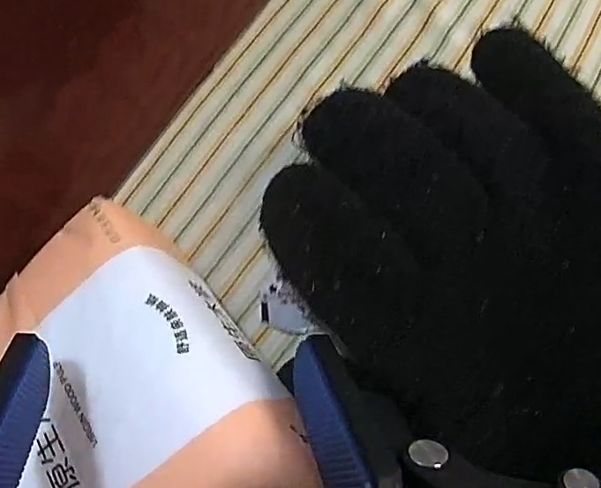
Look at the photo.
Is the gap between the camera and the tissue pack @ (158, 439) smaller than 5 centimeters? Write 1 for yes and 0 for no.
0
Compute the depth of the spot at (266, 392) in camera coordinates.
11 centimeters.
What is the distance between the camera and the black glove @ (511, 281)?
12 centimeters.
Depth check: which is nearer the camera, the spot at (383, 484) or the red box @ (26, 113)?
The spot at (383, 484).
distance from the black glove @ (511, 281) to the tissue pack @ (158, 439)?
9 centimeters.
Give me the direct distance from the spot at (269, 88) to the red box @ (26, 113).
9 centimeters.
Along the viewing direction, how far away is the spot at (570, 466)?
11 centimeters.
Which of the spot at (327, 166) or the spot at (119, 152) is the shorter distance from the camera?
The spot at (327, 166).
